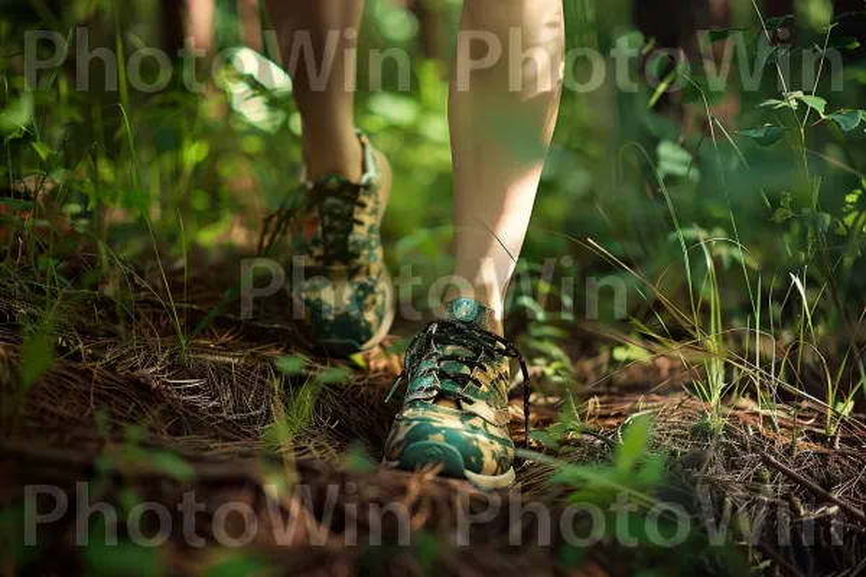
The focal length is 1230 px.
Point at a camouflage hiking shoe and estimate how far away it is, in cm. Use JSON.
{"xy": [344, 260], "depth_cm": 121.7}
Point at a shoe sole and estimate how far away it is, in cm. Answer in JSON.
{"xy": [448, 465], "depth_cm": 90.1}
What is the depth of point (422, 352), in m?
1.05
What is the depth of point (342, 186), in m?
1.22
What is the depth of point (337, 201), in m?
1.22
